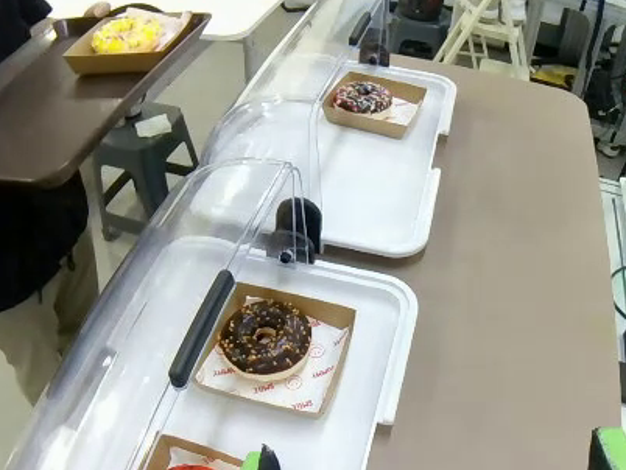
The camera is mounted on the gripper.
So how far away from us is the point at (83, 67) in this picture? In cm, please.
65.3 centimetres.
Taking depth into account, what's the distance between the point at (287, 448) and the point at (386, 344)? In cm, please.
15.7 centimetres.
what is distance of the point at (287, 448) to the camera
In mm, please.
502 millimetres.
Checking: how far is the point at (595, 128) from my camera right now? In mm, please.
2330 millimetres.
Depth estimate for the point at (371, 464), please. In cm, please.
49.7 centimetres.
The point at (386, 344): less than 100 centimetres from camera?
Yes.
